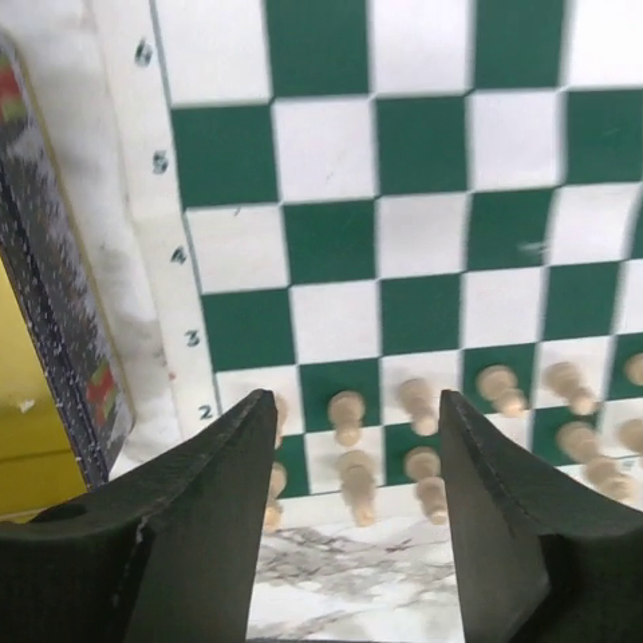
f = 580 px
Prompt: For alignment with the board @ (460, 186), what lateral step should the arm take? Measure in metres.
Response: right by 0.038 m

